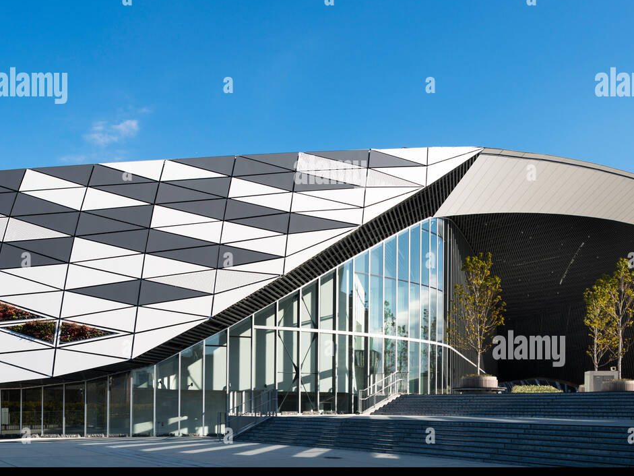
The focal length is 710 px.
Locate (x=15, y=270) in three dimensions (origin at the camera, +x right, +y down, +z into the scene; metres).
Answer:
(-11.28, 1.21, 26.66)

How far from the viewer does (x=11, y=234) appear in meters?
27.7

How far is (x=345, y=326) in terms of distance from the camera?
2895cm

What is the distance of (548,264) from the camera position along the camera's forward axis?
42.7 m

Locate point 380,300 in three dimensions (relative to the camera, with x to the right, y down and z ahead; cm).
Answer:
(271, 266, 3027)

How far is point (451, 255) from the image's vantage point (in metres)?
35.6

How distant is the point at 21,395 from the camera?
25442mm

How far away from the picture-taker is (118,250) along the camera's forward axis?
26900 millimetres

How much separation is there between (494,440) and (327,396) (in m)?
13.1

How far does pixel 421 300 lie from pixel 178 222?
11.9 meters

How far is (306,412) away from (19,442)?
10213mm

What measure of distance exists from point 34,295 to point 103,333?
10.5ft

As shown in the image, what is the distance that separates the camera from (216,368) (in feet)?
86.5

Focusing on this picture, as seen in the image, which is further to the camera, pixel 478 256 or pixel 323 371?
pixel 478 256

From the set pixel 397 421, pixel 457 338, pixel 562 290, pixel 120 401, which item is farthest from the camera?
pixel 562 290

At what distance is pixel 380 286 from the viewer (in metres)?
30.3

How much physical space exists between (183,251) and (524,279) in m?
26.2

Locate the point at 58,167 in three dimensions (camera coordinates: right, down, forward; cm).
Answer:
(-1089, -297, 2979)

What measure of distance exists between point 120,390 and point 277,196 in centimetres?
925

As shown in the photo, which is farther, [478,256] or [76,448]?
[478,256]

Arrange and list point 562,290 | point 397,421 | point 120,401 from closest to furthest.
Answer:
point 397,421 < point 120,401 < point 562,290

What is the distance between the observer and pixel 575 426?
15.0 m
